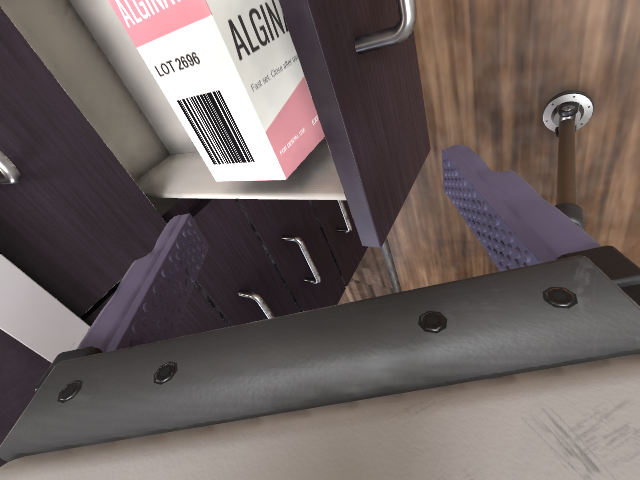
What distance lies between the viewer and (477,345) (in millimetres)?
53

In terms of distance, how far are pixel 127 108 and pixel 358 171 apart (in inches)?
16.94

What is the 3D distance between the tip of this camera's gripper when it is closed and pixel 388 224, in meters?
0.141

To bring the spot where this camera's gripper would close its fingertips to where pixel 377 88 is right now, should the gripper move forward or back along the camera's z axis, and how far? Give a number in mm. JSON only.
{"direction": "forward", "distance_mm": 92}

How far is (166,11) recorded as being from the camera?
23.1 centimetres

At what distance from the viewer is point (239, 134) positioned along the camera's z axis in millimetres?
279

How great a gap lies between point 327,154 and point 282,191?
0.069 metres

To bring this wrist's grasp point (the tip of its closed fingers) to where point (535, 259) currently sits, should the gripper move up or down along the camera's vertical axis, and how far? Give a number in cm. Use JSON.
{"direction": "down", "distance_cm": 2.2}

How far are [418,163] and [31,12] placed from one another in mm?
479

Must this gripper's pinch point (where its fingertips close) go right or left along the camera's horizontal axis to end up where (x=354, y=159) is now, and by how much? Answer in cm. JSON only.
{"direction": "right", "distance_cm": 2.5}

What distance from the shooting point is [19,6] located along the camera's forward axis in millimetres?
389

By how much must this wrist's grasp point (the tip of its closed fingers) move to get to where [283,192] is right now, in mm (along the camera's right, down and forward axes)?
(-33, -29, 176)

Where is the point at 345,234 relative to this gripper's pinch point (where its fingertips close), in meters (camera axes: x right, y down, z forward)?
(0.061, 0.004, 0.632)

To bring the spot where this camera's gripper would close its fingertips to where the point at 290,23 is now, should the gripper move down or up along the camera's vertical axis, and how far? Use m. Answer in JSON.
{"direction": "up", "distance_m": 0.099}

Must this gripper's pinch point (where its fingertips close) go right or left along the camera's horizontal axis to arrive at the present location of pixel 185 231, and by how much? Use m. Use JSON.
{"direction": "left", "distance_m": 0.055}

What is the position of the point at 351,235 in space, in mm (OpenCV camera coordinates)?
(75, -11, 808)

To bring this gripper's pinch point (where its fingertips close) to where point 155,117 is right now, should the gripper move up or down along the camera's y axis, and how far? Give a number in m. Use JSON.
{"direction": "up", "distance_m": 0.166}

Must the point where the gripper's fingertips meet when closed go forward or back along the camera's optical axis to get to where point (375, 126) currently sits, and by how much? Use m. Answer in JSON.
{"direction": "forward", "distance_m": 0.094}

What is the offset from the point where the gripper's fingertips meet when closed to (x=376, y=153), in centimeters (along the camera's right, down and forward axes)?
(4.4, -4.7, 9.9)

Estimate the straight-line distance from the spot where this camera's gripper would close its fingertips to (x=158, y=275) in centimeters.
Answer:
7.0
